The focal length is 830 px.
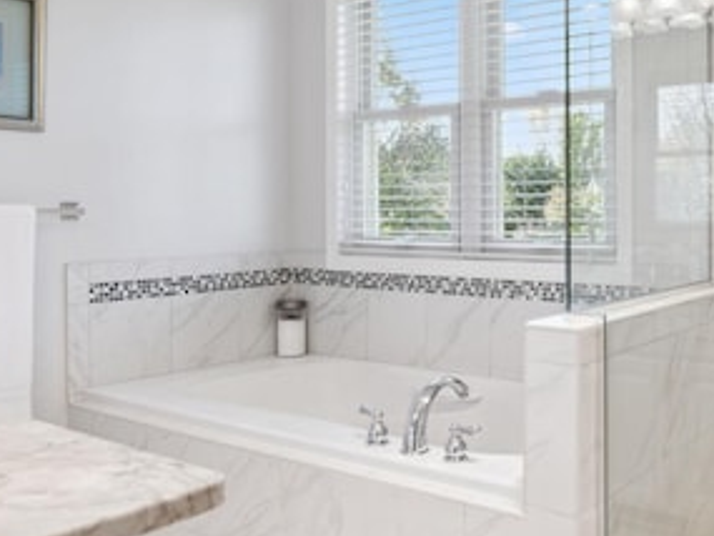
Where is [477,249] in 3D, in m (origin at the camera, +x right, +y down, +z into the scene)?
(0.46, -0.07, 3.14)

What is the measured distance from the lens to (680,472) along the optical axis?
197cm

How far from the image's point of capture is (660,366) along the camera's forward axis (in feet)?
6.41

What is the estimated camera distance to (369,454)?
2246 mm

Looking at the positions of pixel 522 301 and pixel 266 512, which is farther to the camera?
pixel 522 301

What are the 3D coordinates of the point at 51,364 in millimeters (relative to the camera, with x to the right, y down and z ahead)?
(-1006, 319, 3126)

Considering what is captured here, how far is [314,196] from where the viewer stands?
372cm

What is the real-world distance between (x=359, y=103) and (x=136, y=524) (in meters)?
2.96

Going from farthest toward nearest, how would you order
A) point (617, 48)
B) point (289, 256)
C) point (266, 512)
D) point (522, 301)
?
1. point (289, 256)
2. point (522, 301)
3. point (266, 512)
4. point (617, 48)

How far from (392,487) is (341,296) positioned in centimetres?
153

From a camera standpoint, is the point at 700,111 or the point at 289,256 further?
the point at 289,256

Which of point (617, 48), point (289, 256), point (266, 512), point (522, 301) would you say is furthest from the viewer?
point (289, 256)

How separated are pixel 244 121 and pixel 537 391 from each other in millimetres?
2163

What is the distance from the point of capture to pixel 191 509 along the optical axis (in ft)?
2.55

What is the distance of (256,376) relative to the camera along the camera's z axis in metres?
3.36

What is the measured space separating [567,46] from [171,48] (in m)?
1.88

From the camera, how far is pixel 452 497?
2.01 metres

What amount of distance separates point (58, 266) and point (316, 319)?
1060 millimetres

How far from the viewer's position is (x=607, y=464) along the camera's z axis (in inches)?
72.3

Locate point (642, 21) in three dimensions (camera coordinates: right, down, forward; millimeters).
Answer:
(728, -635, 1998)

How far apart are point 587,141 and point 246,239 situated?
77.2 inches

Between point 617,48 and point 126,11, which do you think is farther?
point 126,11

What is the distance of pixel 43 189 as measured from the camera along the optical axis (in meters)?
3.03
